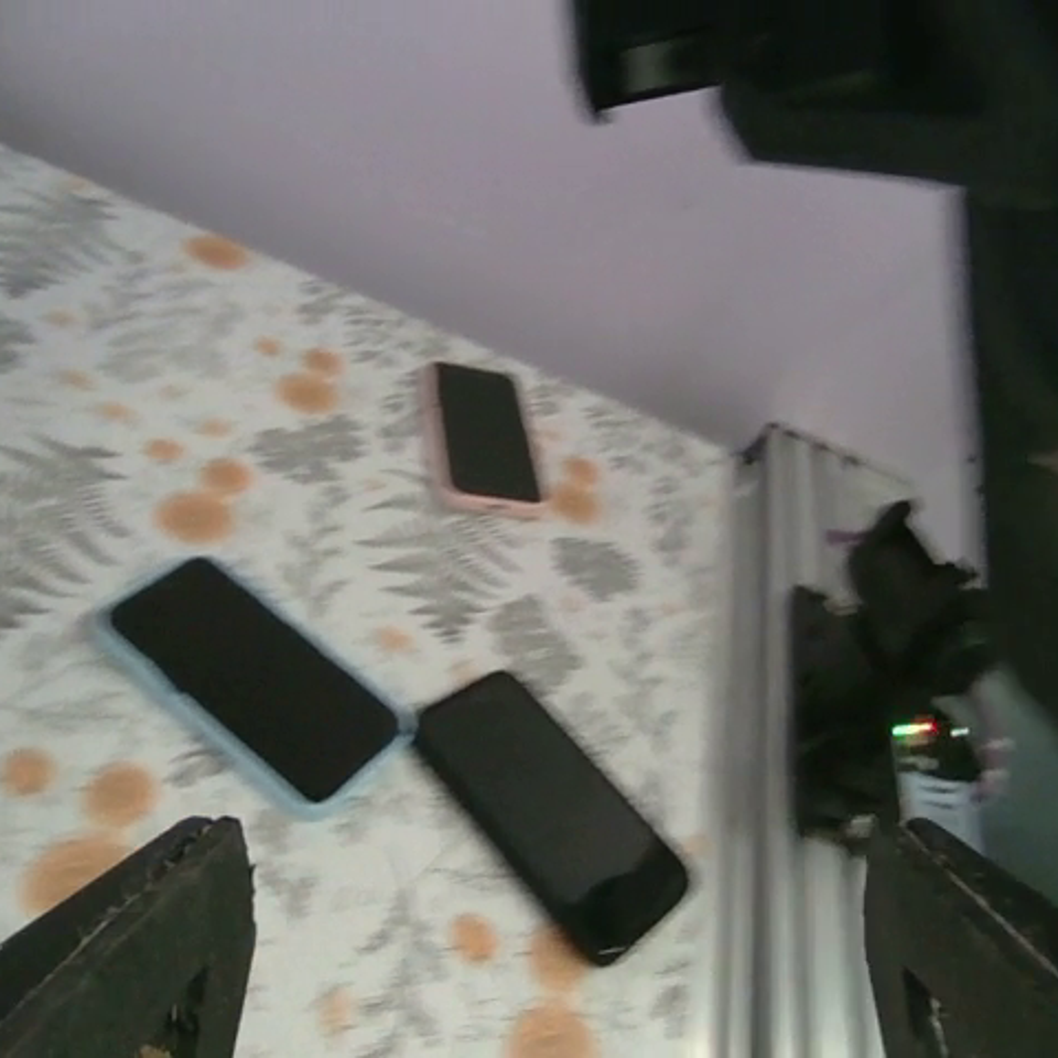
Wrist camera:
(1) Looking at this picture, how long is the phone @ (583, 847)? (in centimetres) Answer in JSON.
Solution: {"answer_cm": 14.9}
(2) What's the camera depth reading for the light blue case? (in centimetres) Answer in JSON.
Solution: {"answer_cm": 44.8}
